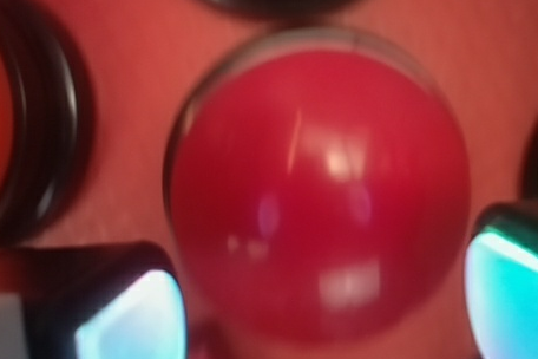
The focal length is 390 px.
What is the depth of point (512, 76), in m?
0.13
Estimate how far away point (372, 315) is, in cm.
8.8
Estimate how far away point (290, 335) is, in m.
0.09
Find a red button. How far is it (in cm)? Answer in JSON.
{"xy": [320, 167], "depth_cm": 8.4}
